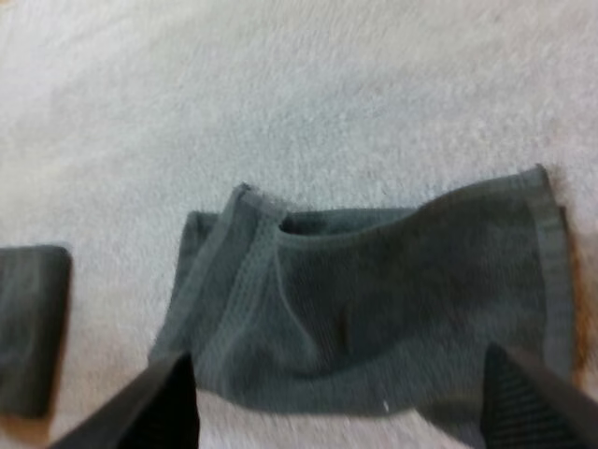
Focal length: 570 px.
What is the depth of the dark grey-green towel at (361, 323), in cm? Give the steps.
True size ≈ 12.4 cm
Endpoints: (354, 209), (367, 414)
Size in the image = √((367 − 354)² + (414 − 209)²) = 205 px
Distance from the camera = focal length × true size ÷ size in the image = 570 × 12.4 ÷ 205 = 34.5 cm
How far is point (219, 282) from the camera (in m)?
0.409
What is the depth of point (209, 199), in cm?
45.2
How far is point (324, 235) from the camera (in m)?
0.365
